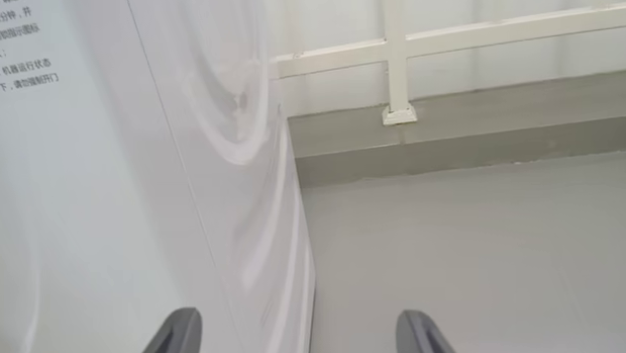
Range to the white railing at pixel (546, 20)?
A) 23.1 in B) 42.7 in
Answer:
B
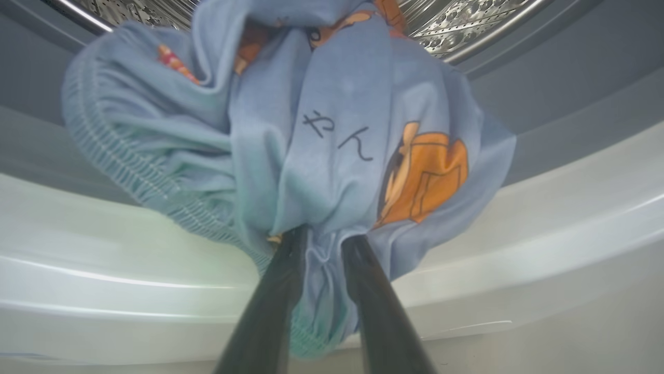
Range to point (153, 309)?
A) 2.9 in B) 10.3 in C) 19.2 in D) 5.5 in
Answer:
D
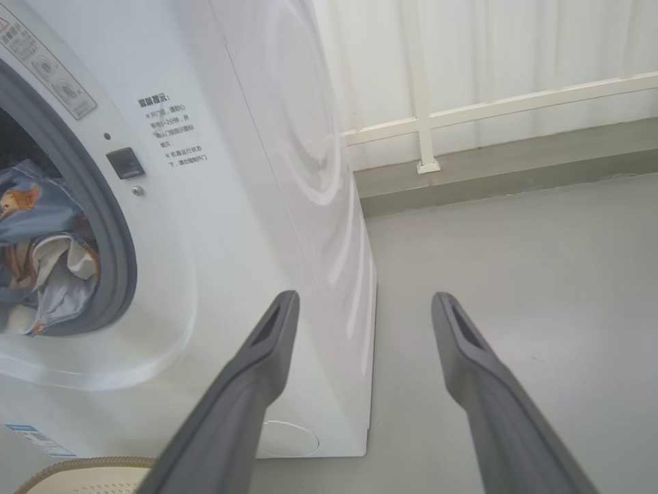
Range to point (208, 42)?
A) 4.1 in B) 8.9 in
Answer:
B
